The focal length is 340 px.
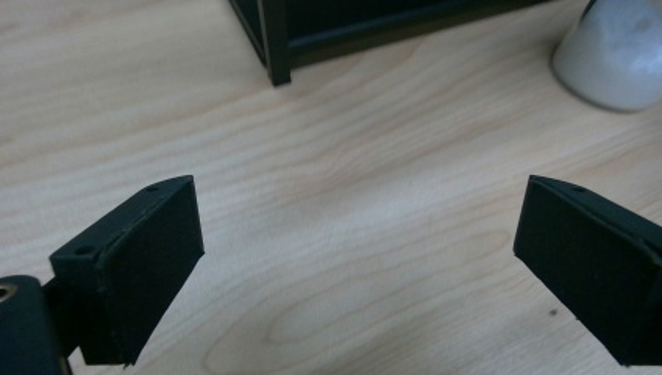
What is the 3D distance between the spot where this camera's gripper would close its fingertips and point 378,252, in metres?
0.035

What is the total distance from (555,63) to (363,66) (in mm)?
109

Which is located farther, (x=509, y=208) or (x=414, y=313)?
(x=509, y=208)

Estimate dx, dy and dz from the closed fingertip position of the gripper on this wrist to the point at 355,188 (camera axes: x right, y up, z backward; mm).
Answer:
(1, 2, -39)

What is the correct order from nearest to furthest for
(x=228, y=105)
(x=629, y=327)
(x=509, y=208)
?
(x=629, y=327) → (x=509, y=208) → (x=228, y=105)

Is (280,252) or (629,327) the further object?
(280,252)

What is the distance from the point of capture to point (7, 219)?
13.5 cm

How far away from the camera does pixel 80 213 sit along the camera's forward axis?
0.138 meters

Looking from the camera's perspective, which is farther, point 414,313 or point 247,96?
point 247,96

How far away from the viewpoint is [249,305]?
0.123 metres

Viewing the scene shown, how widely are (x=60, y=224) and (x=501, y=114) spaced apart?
210mm

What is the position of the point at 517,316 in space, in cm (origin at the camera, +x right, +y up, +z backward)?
(6.9, -4.7, -12.4)

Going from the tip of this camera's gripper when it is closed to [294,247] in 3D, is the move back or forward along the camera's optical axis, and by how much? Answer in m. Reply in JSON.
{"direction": "forward", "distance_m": 0.023}

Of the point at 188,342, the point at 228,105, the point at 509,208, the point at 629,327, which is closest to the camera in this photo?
the point at 629,327

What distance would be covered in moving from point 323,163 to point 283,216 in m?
0.032

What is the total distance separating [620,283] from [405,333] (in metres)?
0.071

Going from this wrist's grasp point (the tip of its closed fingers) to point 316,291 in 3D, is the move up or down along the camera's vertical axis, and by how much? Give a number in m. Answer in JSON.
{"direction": "down", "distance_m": 0.037}

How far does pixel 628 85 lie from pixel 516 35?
7.4 cm

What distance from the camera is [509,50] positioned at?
0.677ft

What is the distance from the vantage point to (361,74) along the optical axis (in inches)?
7.44

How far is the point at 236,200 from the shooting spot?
0.474ft

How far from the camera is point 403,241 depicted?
138 millimetres

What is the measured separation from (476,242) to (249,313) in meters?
0.094

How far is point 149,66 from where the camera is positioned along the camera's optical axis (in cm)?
18.5

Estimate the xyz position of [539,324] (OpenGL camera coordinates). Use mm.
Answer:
(76, -50, -123)

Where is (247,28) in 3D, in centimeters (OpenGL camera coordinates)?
(-4.7, 9.0, -19.2)

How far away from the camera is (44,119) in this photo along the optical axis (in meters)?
0.162
